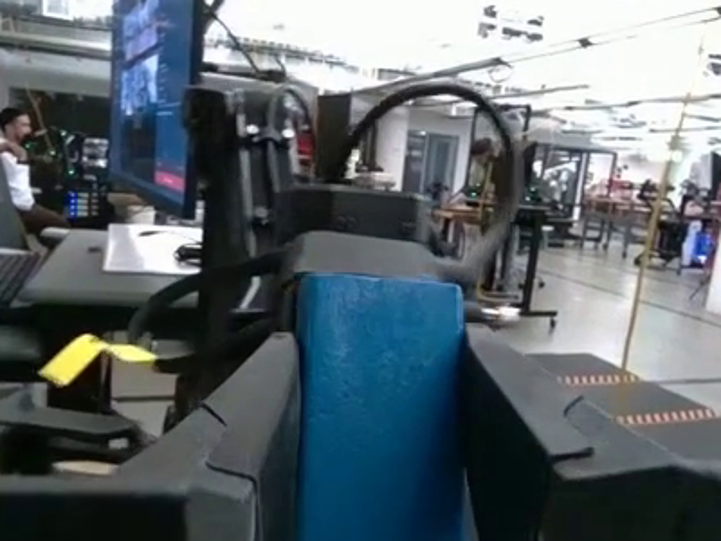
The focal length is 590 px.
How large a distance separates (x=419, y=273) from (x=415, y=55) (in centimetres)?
512.3

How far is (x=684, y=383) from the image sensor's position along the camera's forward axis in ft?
11.864

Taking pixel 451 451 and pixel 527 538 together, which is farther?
pixel 451 451

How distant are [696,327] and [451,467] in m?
5.206

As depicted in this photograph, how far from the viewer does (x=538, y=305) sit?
4602 mm

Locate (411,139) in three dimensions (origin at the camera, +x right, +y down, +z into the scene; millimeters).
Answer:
(402, -1066, 4810)

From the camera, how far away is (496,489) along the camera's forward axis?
0.258 feet

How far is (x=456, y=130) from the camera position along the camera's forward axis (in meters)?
4.828

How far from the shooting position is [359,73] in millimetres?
4945

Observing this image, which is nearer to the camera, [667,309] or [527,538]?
[527,538]

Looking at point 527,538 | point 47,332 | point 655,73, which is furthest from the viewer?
point 655,73

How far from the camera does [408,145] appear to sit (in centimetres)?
481.6

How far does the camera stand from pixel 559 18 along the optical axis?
4893mm

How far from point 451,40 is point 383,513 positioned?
530.4 cm

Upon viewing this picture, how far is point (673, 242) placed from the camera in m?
5.553

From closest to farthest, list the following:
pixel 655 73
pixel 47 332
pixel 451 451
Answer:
1. pixel 451 451
2. pixel 47 332
3. pixel 655 73

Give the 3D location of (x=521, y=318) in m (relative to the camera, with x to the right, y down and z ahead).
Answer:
(1.154, 0.345, 4.393)

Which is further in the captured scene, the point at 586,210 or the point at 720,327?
the point at 586,210

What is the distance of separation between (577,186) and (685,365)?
177.9 cm

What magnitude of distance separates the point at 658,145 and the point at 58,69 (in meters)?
5.181

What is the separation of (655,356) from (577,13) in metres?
2.759

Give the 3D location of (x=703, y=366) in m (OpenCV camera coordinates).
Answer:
(2.138, 0.604, 3.892)

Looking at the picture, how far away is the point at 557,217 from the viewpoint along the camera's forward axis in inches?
193.79
